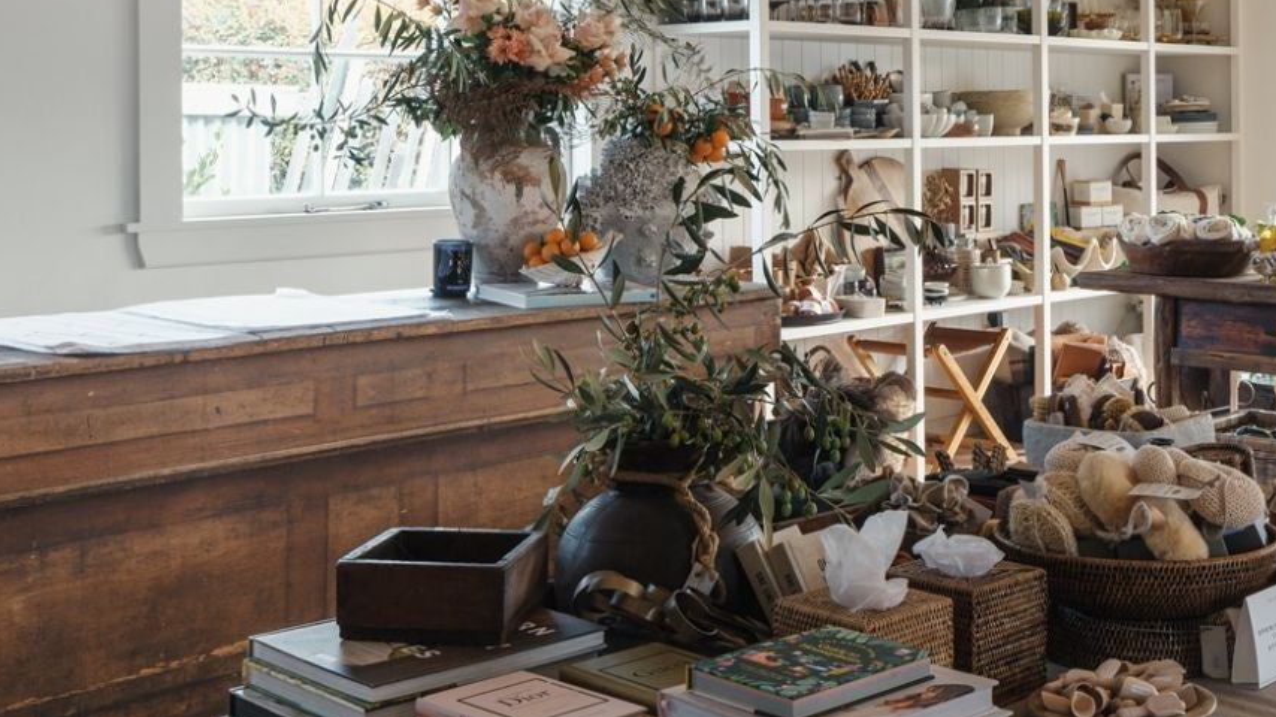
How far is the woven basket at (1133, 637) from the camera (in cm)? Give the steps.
Opposite edges: (1049, 636), (1200, 644)
Physical span ≈ 19.7 cm
Span in the image = √((1200 − 1049)² + (644 − 636)²) = 151 px
Focal length ≈ 1880 px
Depth = focal length × physical span / span in the image = 1880 × 19.7 / 151 = 245.3 cm
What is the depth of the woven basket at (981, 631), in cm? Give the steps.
Opposite edges: (1004, 559), (1004, 705)
Physical span ≈ 18.3 cm
Span in the image = 705 − 559 = 146 px
Depth = focal length × physical span / span in the image = 1880 × 18.3 / 146 = 235.6 cm
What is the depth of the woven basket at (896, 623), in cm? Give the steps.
Opposite edges: (776, 602), (955, 636)
Physical span ≈ 21.2 cm
Span in the image = √((955 − 776)² + (636 − 602)²) = 182 px
Depth = focal length × physical span / span in the image = 1880 × 21.2 / 182 = 219.0 cm
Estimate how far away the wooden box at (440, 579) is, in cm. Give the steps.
Opposite edges: (334, 586), (542, 586)
Physical span ≈ 24.0 cm
Span in the image = 542 − 334 = 208 px
Depth = focal length × physical span / span in the image = 1880 × 24.0 / 208 = 216.9 cm
